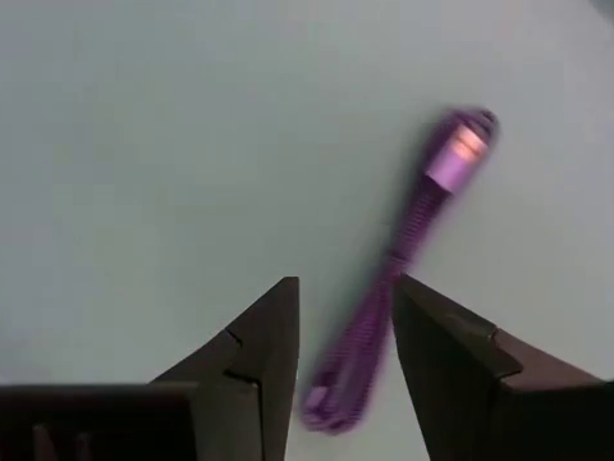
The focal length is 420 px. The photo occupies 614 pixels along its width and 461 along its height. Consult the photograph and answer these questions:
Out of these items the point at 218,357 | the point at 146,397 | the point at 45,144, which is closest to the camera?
the point at 146,397

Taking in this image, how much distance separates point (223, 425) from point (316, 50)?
19.7cm

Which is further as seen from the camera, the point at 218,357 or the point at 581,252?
the point at 581,252

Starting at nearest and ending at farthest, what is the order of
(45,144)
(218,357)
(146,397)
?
(146,397) < (218,357) < (45,144)

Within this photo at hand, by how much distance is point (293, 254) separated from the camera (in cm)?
20.5

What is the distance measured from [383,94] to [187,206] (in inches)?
4.41

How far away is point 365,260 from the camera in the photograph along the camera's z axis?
0.20 metres

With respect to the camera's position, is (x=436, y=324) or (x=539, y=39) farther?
(x=539, y=39)

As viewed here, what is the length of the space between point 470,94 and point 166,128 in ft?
0.50

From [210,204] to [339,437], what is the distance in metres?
0.13

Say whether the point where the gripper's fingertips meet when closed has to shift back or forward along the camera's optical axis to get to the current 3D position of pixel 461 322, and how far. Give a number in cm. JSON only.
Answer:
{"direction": "back", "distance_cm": 3.2}

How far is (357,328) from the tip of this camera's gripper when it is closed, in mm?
101

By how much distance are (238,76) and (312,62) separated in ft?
0.12

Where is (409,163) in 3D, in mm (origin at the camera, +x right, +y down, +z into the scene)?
(52, -34, 206)

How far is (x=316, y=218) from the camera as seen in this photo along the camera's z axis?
0.20m

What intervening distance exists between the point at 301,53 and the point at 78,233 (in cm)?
14.0

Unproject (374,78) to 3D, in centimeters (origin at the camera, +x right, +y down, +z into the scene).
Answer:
(3.4, -7.6, 20.6)

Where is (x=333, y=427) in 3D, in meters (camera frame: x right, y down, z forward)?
(0.013, 0.098, 0.206)

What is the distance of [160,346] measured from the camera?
7.99 inches

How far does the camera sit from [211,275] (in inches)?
8.02

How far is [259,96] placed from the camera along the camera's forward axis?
204 mm

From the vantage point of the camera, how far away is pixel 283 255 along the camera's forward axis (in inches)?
8.05

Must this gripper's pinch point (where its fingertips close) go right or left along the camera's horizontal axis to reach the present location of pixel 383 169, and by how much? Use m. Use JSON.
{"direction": "right", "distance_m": 0.025}

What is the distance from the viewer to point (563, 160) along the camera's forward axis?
0.21m

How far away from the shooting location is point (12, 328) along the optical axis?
199mm

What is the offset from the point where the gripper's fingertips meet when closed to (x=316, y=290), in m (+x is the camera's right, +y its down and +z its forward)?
(-0.008, 0.012, 0.096)

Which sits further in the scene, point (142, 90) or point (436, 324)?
point (142, 90)
